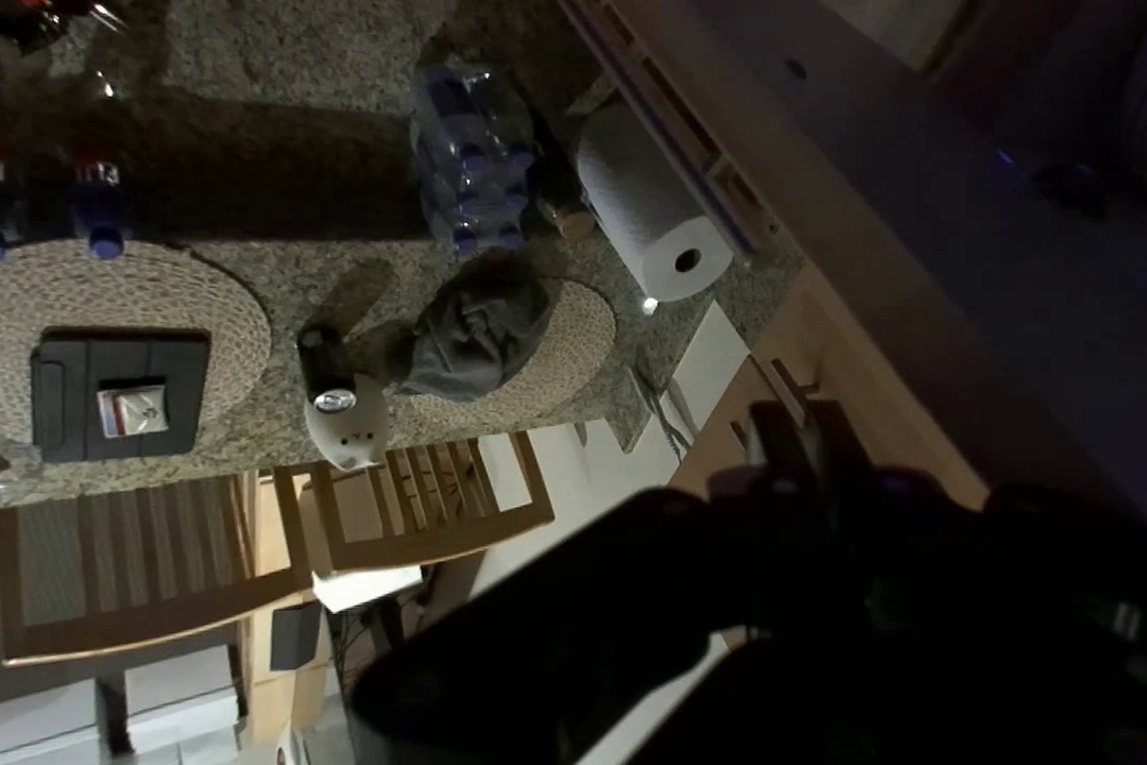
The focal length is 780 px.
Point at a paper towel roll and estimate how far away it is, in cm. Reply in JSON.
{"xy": [649, 197], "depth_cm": 107.7}
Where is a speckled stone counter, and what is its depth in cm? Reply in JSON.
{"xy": [309, 267], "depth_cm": 101.3}
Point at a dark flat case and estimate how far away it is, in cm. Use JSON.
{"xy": [183, 403], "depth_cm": 106.7}
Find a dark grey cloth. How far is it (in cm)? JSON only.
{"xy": [473, 341], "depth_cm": 116.3}
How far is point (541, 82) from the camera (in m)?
1.081
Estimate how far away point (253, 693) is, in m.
2.876
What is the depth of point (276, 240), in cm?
95.8
